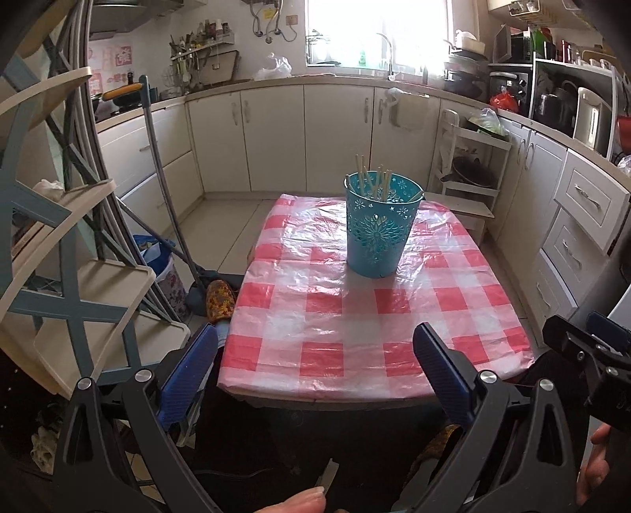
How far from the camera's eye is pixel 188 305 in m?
0.844

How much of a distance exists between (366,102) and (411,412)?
1382mm

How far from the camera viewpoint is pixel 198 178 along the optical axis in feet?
4.858

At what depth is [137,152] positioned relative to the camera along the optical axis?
2.917 feet

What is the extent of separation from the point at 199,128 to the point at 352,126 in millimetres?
946

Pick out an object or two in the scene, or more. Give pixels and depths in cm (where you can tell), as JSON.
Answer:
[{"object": "shelf rack", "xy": [59, 257]}, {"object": "red-and-white checked cloth", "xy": [355, 316], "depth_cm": 36.9}, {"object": "teal perforated holder", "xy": [381, 227], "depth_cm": 35.6}, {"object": "mop handle", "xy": [162, 174], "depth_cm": 50.0}]

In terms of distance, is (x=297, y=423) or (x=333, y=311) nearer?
(x=333, y=311)

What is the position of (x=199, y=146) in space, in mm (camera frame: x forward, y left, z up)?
(1348, 749, 720)

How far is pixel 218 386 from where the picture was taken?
0.897 feet

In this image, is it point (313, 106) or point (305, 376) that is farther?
point (313, 106)

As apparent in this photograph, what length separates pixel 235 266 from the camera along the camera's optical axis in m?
1.114

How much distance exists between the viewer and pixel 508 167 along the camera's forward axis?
0.915 metres

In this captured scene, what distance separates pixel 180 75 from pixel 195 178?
94.0 centimetres

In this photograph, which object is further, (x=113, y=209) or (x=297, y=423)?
(x=297, y=423)

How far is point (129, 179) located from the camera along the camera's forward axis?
0.878 metres

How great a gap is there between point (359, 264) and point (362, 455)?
52.8 cm

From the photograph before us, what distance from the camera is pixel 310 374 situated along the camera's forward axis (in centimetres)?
28.9

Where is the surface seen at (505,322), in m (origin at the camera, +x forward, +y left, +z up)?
(0.325, -0.344, -0.118)
